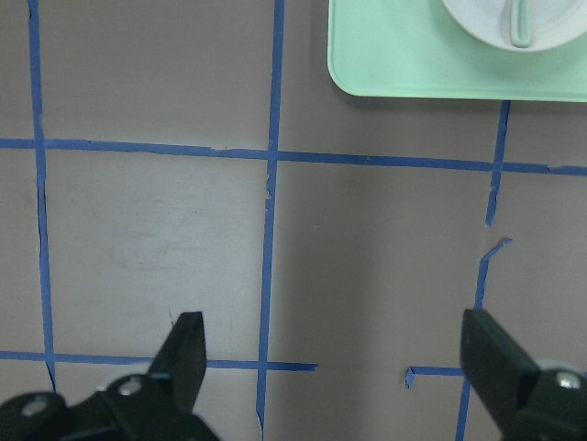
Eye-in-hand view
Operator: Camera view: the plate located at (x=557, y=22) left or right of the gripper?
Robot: The answer is right.
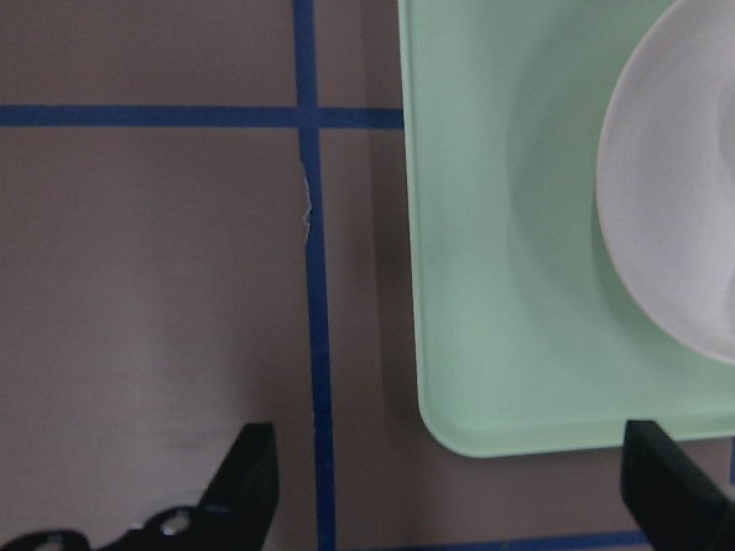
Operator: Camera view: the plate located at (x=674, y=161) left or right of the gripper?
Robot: The answer is right.
